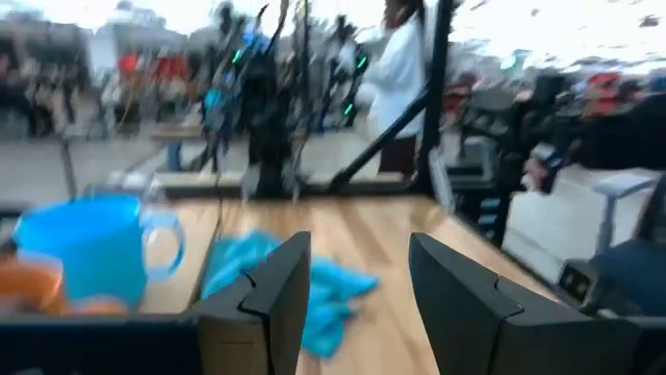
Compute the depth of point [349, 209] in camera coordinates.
Approx. 709 mm.
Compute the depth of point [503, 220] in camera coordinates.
Approx. 869 mm.
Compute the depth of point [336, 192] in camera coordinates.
Approx. 796 mm.
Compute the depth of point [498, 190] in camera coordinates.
Approx. 852 mm.
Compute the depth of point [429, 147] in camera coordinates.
Approx. 785 mm.
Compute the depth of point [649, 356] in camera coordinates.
Approx. 36 mm.
